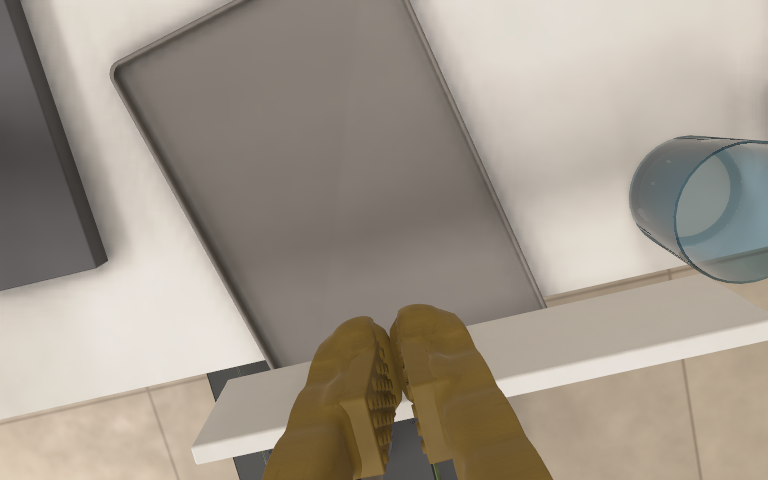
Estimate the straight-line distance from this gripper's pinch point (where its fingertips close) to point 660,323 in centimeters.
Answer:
30.4

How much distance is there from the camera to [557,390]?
153.1 cm

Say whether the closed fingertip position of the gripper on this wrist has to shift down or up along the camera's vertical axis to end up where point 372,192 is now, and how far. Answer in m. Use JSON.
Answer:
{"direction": "up", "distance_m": 0.071}

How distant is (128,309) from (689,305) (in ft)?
1.479

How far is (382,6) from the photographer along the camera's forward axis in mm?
531

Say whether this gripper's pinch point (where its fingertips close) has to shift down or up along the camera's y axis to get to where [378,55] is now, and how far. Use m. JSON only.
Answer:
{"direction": "up", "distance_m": 0.179}

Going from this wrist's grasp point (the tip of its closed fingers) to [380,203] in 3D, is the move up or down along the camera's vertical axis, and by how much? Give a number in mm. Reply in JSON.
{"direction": "up", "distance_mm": 61}

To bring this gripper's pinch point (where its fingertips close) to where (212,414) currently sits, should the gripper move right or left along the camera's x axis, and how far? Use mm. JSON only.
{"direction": "left", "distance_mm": 118}

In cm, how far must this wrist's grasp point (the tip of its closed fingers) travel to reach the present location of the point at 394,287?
41.1

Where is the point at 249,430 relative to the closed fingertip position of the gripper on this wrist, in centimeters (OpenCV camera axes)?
(-8.6, 8.7, 24.2)

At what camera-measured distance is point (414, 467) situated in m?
1.308

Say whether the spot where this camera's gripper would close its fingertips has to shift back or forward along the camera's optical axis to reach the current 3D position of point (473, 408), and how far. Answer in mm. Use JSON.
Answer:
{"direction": "back", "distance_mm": 51}

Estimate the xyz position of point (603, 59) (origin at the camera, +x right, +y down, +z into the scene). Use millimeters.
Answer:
(178, -146, 542)

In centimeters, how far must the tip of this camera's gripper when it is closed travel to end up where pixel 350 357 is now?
2.0

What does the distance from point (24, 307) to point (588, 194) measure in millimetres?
499

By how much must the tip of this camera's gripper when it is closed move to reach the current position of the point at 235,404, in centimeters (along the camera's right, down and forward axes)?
(-10.4, 8.1, 28.6)

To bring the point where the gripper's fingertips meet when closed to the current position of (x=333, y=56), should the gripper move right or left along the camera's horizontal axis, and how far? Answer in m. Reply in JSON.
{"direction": "left", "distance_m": 0.044}

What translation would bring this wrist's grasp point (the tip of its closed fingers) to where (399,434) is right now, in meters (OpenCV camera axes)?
(0.027, 0.345, 1.123)

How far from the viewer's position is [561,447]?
156.2cm

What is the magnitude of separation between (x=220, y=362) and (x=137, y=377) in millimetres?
77
